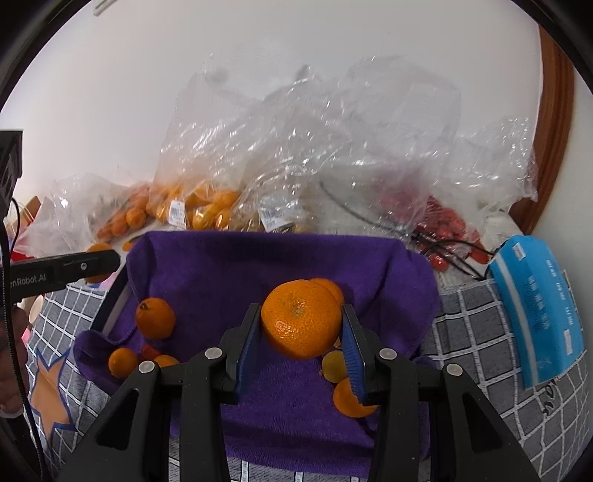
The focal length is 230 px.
<question>Any idea how wide the tangerine is?</question>
<answer>1.5 inches.</answer>
<question>Looking at this photo, what's the depth of the yellowish fruit?</question>
<answer>6.1 inches.</answer>
<question>Is it the tangerine or the grey checked cloth that's farther from the camera?</question>
<answer>The grey checked cloth.</answer>
